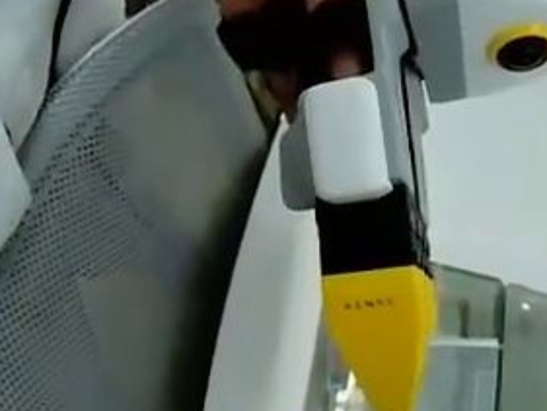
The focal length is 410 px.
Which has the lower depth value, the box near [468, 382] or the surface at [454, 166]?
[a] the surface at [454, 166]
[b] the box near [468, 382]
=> b
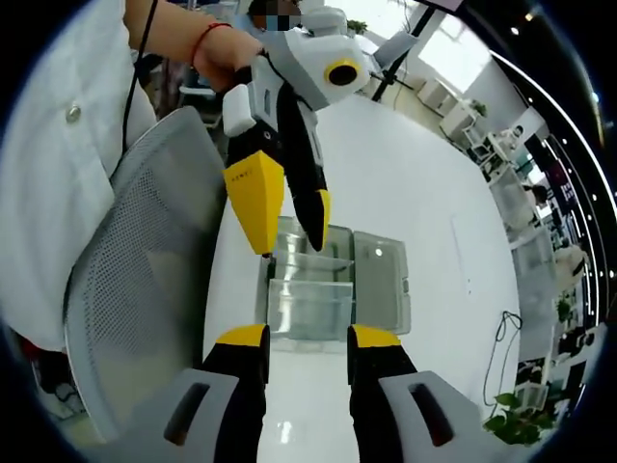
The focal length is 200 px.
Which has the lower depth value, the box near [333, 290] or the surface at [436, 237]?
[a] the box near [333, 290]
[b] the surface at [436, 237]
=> a
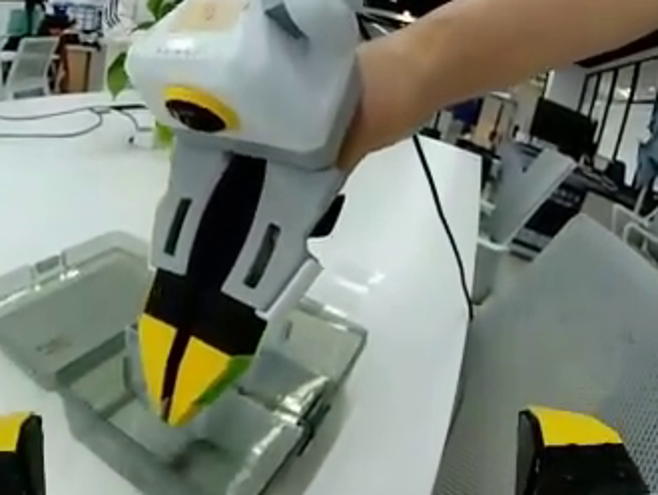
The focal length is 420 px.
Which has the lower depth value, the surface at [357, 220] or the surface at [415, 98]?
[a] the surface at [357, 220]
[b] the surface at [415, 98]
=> b
